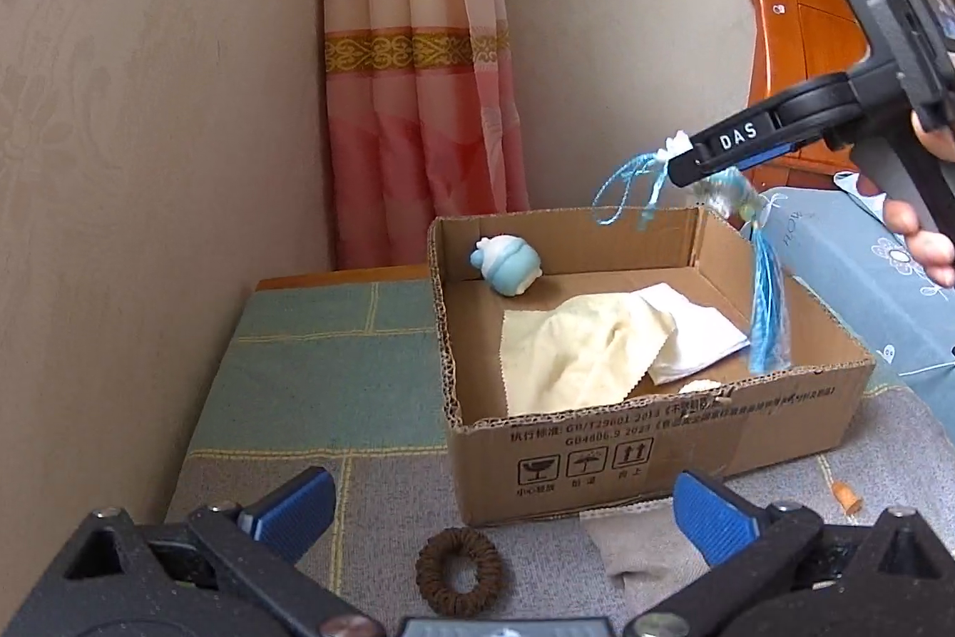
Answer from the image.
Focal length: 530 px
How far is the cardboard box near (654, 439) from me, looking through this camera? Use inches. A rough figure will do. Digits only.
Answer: 10
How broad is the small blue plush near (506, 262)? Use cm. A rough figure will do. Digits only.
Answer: 5
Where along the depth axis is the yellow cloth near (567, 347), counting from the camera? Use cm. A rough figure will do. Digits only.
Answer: 36
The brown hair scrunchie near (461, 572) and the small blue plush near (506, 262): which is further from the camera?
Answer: small blue plush
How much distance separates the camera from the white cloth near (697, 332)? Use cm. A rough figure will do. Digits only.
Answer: 37
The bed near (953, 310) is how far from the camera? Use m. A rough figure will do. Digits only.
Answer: 0.69
